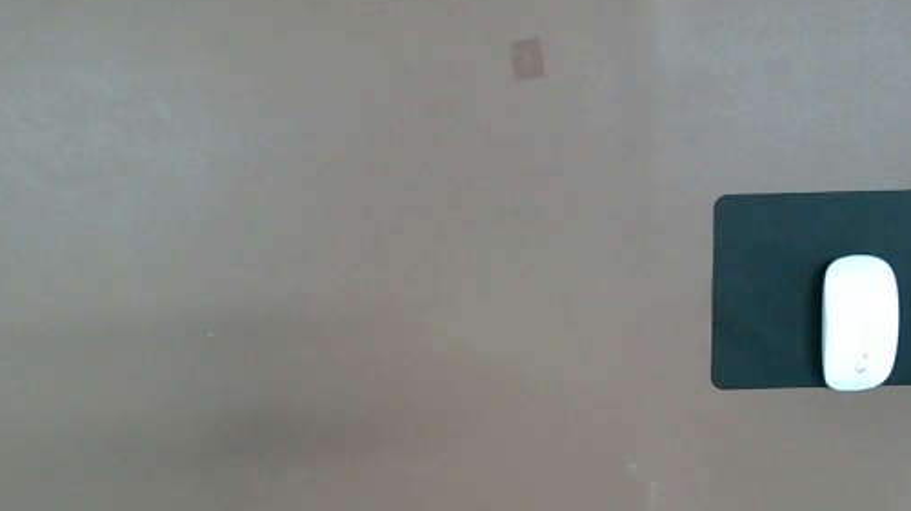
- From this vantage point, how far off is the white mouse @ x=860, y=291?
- 0.556 m
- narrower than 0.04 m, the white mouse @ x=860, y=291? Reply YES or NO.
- NO
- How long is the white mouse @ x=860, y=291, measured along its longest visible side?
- 0.110 m
